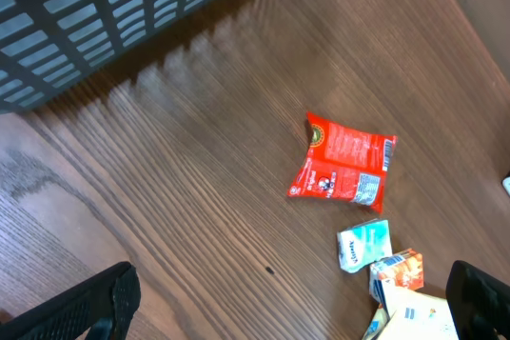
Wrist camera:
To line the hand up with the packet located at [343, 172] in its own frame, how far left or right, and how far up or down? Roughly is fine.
right by 6 centimeters, down by 10 centimeters
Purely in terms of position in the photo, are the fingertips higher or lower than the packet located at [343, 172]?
lower
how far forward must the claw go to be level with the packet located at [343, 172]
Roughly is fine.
roughly 27 centimeters
